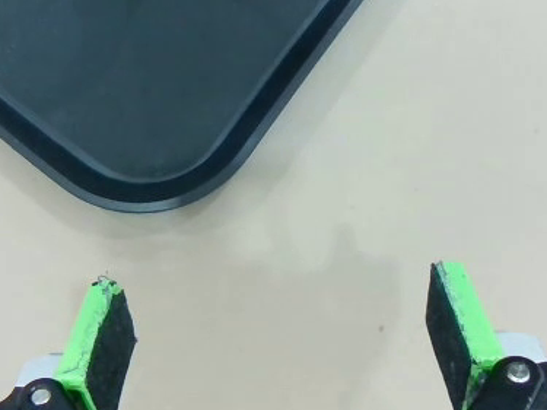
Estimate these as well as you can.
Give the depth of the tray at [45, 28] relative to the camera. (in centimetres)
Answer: 24.2 cm
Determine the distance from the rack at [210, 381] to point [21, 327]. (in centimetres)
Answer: Not visible
